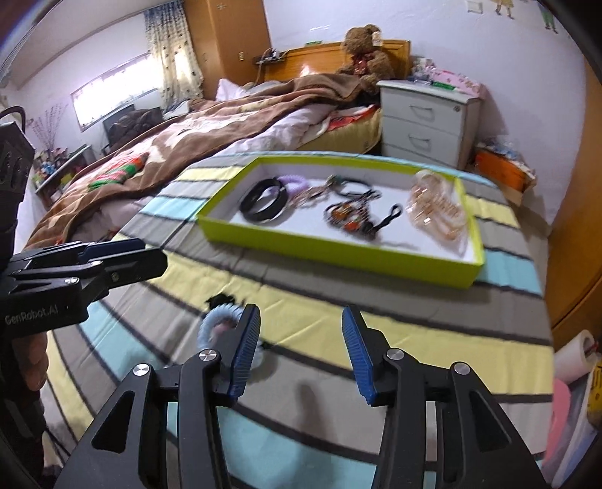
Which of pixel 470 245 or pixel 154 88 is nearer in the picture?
pixel 470 245

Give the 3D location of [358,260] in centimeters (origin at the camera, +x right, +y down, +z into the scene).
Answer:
(4.9, 0.7, 18.6)

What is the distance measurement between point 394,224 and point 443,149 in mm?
816

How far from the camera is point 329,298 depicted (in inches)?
7.13

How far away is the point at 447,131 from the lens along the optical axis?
2.245ft

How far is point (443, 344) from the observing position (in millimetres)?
136

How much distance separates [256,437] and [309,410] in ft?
0.13

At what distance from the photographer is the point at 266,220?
0.25 meters

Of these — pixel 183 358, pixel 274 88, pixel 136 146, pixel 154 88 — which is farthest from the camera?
pixel 154 88

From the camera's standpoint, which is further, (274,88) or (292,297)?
(274,88)

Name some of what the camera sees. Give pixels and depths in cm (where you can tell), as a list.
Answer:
- beaded bracelet [346, 216]
- black band [263, 201]
- light-blue coil hair tie [215, 320]
- lime-green tray [331, 252]: 19.0 cm

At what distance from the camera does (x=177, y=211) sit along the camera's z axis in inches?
12.38

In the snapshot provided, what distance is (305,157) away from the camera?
30.0 centimetres

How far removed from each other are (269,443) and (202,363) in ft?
0.30

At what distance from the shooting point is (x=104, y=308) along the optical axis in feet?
0.65

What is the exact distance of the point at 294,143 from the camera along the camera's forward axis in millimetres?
719

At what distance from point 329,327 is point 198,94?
9.663 feet

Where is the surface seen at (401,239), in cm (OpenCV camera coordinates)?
(10.0, -1.3, 21.3)
